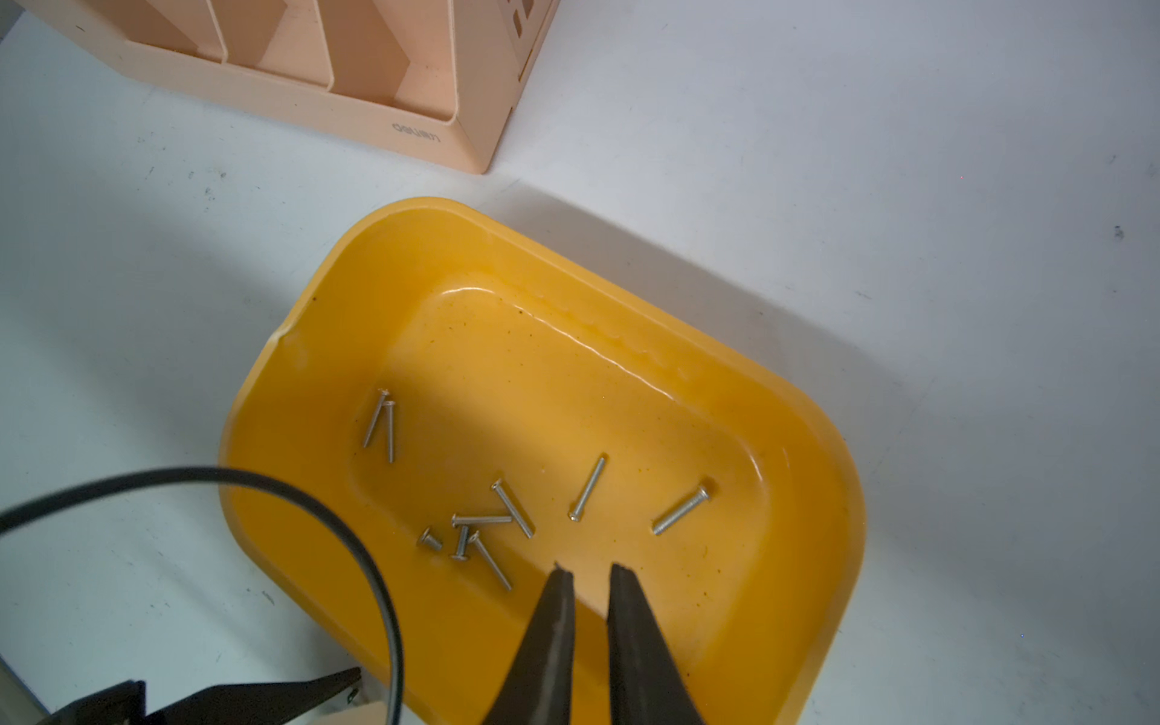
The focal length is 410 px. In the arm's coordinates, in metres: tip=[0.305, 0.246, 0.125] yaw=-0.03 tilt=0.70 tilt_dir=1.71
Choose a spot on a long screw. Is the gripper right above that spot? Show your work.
Long screw: at (698, 496)
Where the gripper would land: (613, 520)
Error right in the image ≈ 0.043 m
Error up in the image ≈ 0.012 m
Image right, in the arm's axes = (cos(yaw), sin(yaw)) = (cos(-0.03), sin(-0.03)) = (1.000, -0.030)
Image up, in the arm's axes = (-sin(yaw), cos(yaw)) = (0.030, 1.000)
Move = error right × image right + error up × image up = 0.043 × (1.000, -0.030) + 0.012 × (0.030, 1.000) = (0.043, 0.011) m
Target = tip + move = (0.305, 0.246) + (0.043, 0.011) = (0.348, 0.257) m
Distance to move = √(0.043² + 0.011²) = 0.044 m
Lined up (within 0.02 m)? 0.044 ≥ 0.02, so no
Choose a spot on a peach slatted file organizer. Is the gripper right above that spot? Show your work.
Peach slatted file organizer: at (405, 77)
Where the gripper would land: (613, 520)
Error right in the image ≈ -0.141 m
Error up in the image ≈ 0.265 m
Image right, in the arm's axes = (cos(yaw), sin(yaw)) = (cos(-0.03), sin(-0.03)) = (1.000, -0.030)
Image up, in the arm's axes = (-sin(yaw), cos(yaw)) = (0.030, 1.000)
Move = error right × image right + error up × image up = -0.141 × (1.000, -0.030) + 0.265 × (0.030, 1.000) = (-0.133, 0.269) m
Target = tip + move = (0.305, 0.246) + (-0.133, 0.269) = (0.172, 0.515) m
Distance to move = √((-0.133)² + 0.269²) = 0.300 m
Lined up (within 0.02 m)? 0.300 ≥ 0.02, so no
